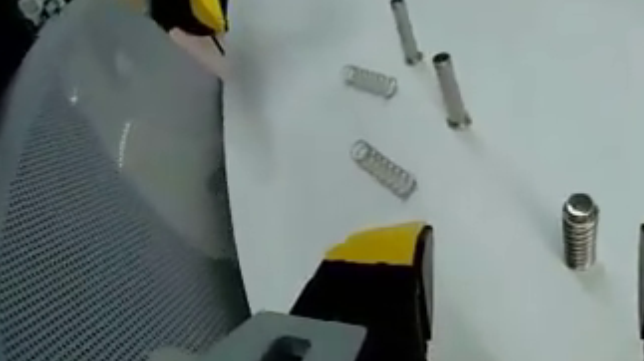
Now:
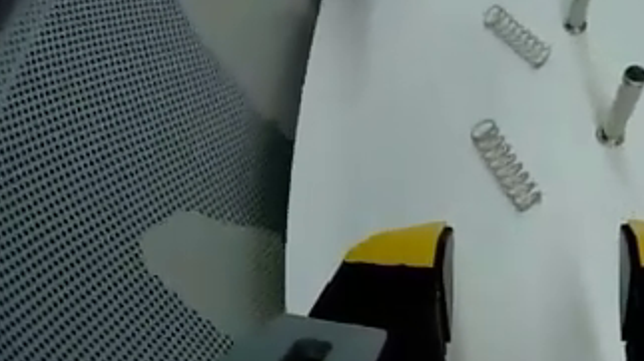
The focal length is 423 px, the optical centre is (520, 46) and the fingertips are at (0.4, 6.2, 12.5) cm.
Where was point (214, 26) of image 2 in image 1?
[144, 176]
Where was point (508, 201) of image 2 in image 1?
[393, 194]
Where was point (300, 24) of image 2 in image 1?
[210, 155]
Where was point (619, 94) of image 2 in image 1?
[440, 81]
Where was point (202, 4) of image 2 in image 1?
[129, 159]
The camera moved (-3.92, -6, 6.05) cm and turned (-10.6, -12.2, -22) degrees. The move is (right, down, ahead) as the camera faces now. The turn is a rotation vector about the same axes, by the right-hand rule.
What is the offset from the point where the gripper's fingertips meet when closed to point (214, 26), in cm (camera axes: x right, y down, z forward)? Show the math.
Match in image 1: (144, 176)
Lens distortion: too large to triangulate
Depth by eye ≈ 21.0 cm
Right of the camera ≈ -18.8 cm
Down from the camera ≈ -1.2 cm
From the fingertips = (right, down, depth) - fingertips = (-18.8, -1.2, 21.0) - (0.4, 6.2, 12.5) = (-19.2, -7.4, 8.5) cm
Would closing now pinch that exact spot? no
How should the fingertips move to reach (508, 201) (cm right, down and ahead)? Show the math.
Match in image 1: (393, 194)
Lens distortion: noticeable, but triangulation still works here
Corrected for the turn = (393, 194) rotated by (10.6, 12.2, 22) degrees = (460, 71)
Disparity in y = 71 - 201 = -130 px
Pixels from centre = 71 - 46 = 25 px
Depth = (focal length · move down - pixels from centre · move ahead) / disparity = (423 · (-6) - 25 · 6.05) / (-130) = (-2538 - 151.25) / (-130) = -2689.25 / (-130) = 20.7 cm
Right of the camera ≈ -0.6 cm
Down from the camera ≈ 8.0 cm
From the fingertips = (right, down, depth) - fingertips = (-0.6, 8.0, 20.7) - (0.4, 6.2, 12.5) = (-1.0, 1.8, 8.2) cm
Would closing now pinch that exact spot? no
